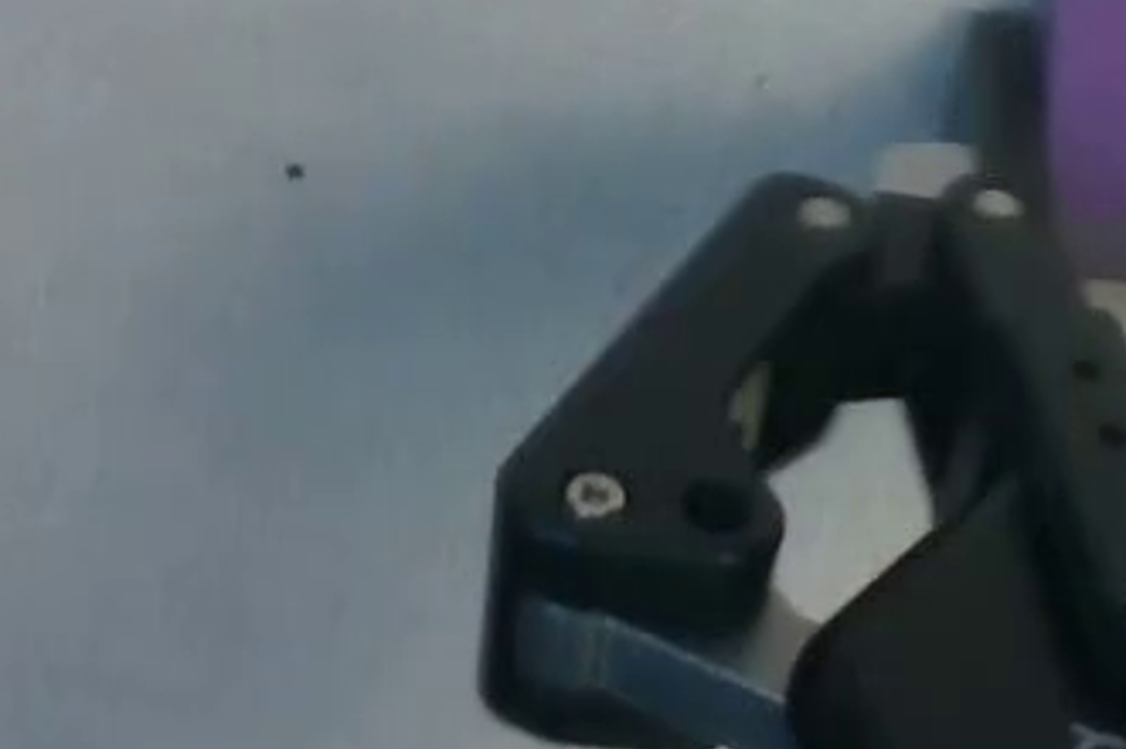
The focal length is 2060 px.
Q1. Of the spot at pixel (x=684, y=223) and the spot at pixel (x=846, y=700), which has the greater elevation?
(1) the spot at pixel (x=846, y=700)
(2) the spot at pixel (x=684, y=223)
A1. 1

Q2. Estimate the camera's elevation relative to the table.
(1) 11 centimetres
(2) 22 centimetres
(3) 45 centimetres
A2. 2

